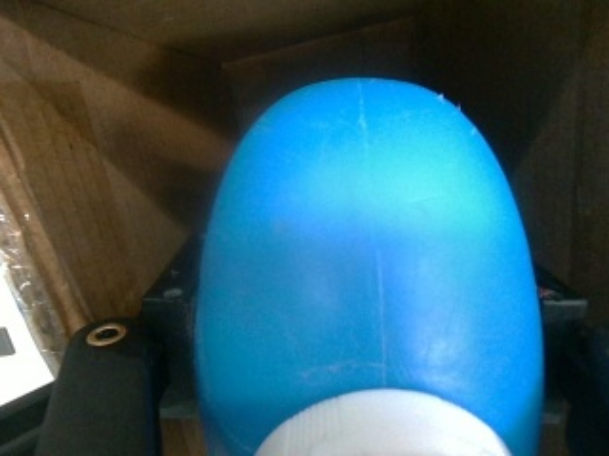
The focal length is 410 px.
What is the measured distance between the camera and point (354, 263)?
6.0 cm

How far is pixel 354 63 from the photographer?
0.198m

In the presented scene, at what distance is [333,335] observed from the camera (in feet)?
0.191

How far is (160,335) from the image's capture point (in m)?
0.072

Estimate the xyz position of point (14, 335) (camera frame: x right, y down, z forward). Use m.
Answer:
(-0.200, 0.074, 0.281)

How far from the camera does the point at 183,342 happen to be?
7.2 cm

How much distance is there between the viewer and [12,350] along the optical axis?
0.284 metres

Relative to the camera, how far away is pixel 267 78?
0.200m

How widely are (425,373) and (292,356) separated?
19 mm

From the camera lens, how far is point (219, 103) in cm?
18.5

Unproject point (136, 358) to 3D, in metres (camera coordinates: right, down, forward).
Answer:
(-0.026, 0.020, 0.063)

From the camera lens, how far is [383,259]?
0.060 metres

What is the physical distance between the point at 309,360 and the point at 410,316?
15mm

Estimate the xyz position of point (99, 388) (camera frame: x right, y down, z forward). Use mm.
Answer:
(-28, 22, 57)

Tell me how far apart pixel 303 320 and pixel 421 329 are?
1.7 cm
